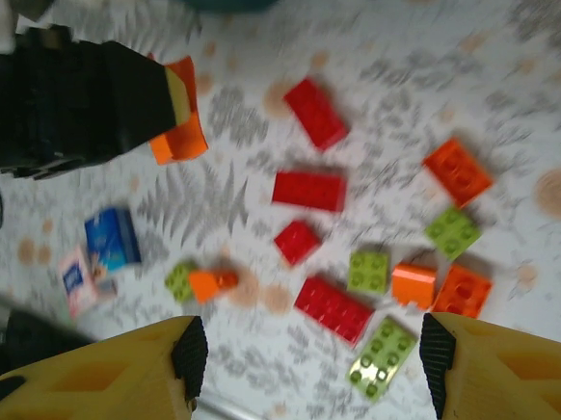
Scrolling through this picture from its upper end, which of the orange lego at <451, 164> or the small green brick at <390, 345> do you come across first? Answer: the orange lego
Counting items across the picture from one side, which side, right or left, should you count from for the red rectangular plastic brick at <322, 301> to be counted before the orange lego at <451, 164>? Answer: left
If someone accidentally deleted half the image and the orange lego at <451, 164> vanished, which half went, left or right? Answer: right
